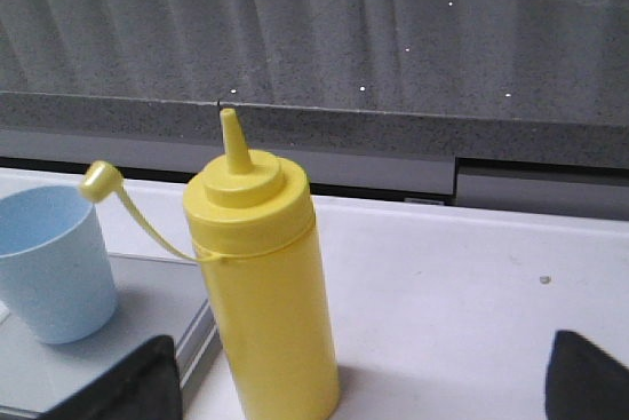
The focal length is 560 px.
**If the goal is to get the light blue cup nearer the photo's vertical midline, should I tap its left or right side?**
left

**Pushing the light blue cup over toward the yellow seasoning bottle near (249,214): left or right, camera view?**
right

